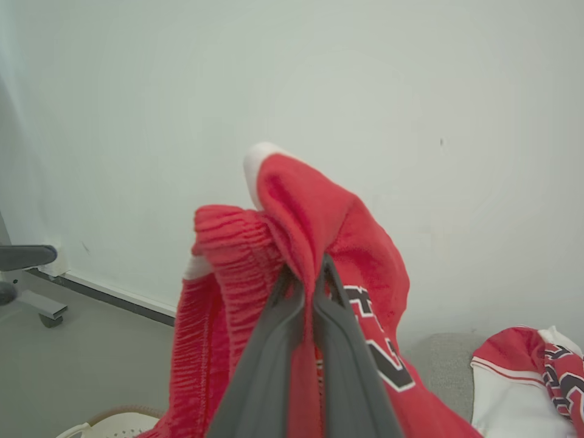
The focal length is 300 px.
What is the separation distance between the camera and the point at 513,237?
464 millimetres

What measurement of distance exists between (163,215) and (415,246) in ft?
1.902

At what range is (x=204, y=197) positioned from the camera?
2.214 feet

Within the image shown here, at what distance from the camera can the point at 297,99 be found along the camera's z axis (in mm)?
531

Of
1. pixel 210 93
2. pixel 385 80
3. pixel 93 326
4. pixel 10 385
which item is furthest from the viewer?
pixel 93 326

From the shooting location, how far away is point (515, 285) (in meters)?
0.483

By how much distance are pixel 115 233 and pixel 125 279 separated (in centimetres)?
14.8

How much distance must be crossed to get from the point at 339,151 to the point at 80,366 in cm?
79.8

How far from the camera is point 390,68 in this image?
46.2cm

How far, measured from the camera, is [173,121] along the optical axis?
0.643m

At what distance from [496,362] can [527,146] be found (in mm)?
318

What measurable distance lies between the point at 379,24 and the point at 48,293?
118.2 cm

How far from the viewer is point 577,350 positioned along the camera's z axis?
0.298m

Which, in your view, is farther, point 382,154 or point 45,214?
point 45,214

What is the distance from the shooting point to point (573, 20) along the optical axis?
1.177ft

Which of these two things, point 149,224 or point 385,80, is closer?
point 385,80

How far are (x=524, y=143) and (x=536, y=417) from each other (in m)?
0.369

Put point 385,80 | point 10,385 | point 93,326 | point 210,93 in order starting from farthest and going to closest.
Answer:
point 93,326
point 10,385
point 210,93
point 385,80

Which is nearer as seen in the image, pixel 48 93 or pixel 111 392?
pixel 111 392

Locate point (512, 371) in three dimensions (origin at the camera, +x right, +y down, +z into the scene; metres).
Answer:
(0.269, 0.187, 0.324)

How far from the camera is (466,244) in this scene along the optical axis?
1.630 ft

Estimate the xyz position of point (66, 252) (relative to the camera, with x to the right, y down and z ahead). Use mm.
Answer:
(-701, 103, 941)

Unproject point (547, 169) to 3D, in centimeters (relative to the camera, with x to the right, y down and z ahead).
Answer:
(38.5, -7.7, 41.8)
